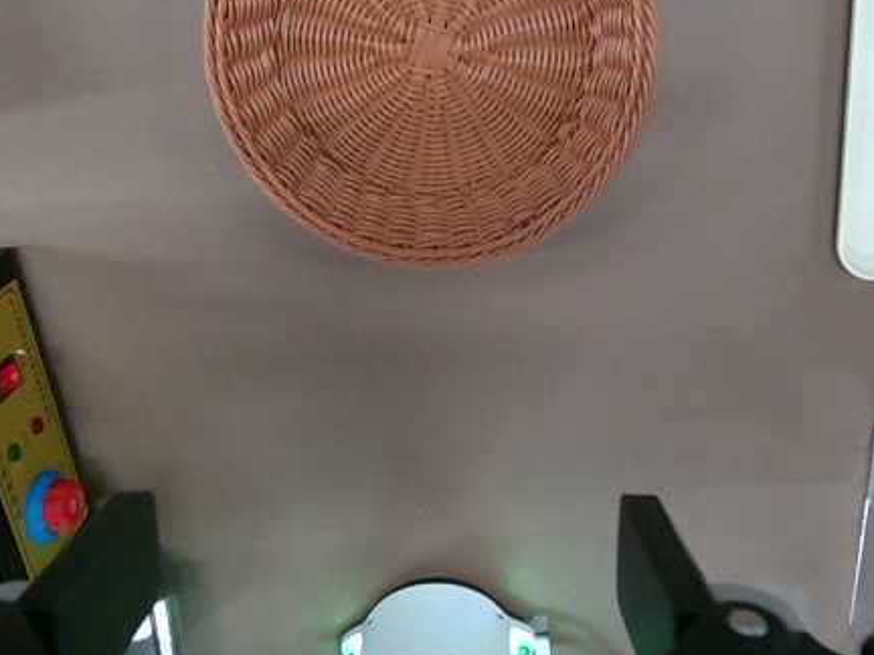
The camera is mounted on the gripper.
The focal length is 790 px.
(1) Say the move that gets the fingers lined up with the basket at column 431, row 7. A rough figure will do. Don't use digits.
Solution: Zero inches right / six inches up.
(2) what's the forward distance to the basket from the fingertips along the gripper's axis
A rough figure will do. Don't use digits.
Solution: Sixteen inches.
